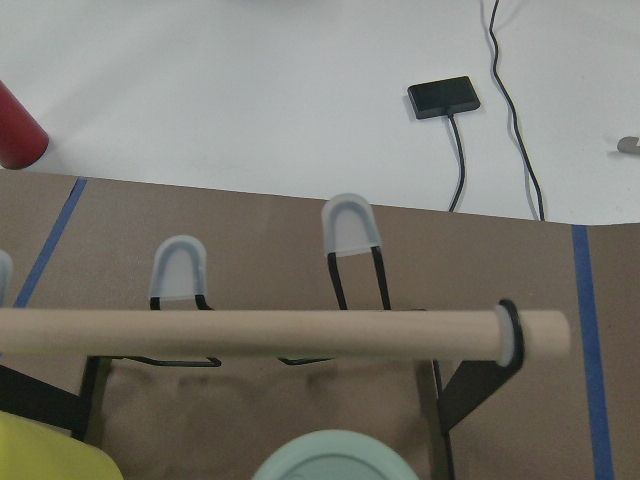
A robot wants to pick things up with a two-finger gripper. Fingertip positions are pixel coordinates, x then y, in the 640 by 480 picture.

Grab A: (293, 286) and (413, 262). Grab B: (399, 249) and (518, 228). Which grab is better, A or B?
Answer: A

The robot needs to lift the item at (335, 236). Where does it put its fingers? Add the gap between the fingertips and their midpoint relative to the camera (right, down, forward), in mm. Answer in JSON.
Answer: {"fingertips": [[302, 270], [402, 255]], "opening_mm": 42, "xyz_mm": [14, 9, 196]}

